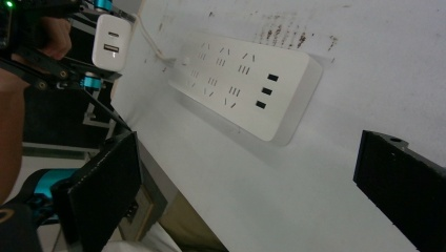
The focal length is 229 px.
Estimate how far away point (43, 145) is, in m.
2.43
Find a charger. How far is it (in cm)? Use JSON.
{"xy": [110, 42], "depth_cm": 20.1}
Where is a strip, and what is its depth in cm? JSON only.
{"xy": [244, 83], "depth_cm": 24.0}
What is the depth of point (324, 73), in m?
0.21
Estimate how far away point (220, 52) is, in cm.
27.8
